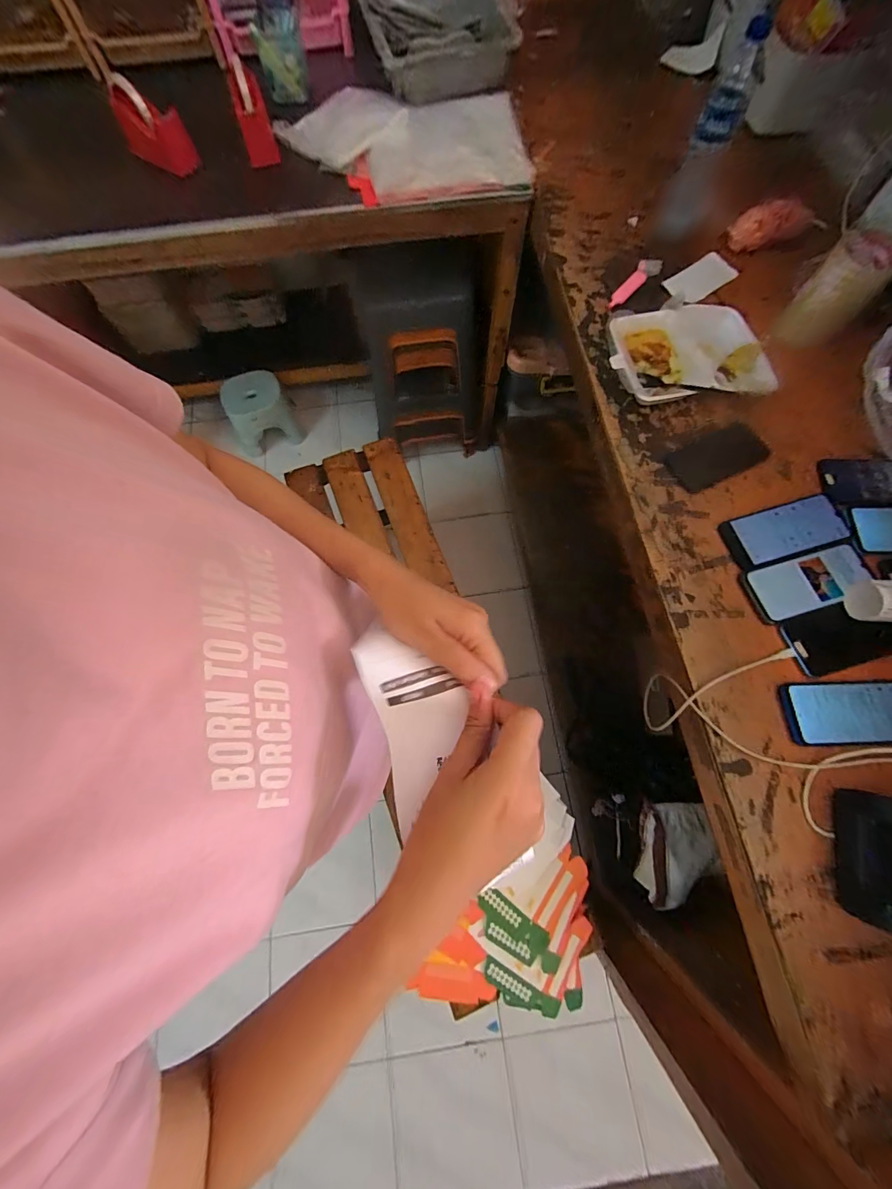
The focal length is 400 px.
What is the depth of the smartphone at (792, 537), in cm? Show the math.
Edges: (727, 549), (840, 516)
True size across the view: about 16.9 cm
Apparent size = sqrt((840 - 727)^2 + (549 - 516)^2) = 118 px
Depth = focal length * true size / apparent size = 400 * 16.9 / 118 = 57.3 cm
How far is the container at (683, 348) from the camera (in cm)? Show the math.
Edges: (609, 362), (762, 349)
True size across the view: about 25.2 cm
Apparent size = sqrt((762 - 609)^2 + (362 - 349)^2) = 154 px
Depth = focal length * true size / apparent size = 400 * 25.2 / 154 = 65.5 cm
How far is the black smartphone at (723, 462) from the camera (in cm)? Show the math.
Edges: (670, 477), (758, 436)
True size across the view: about 15.0 cm
Apparent size = sqrt((758 - 670)^2 + (477 - 436)^2) = 97 px
Depth = focal length * true size / apparent size = 400 * 15.0 / 97 = 61.9 cm
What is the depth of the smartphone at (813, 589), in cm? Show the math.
Edges: (750, 602), (864, 564)
True size across the view: about 16.7 cm
Apparent size = sqrt((864 - 750)^2 + (602 - 564)^2) = 120 px
Depth = focal length * true size / apparent size = 400 * 16.7 / 120 = 55.7 cm
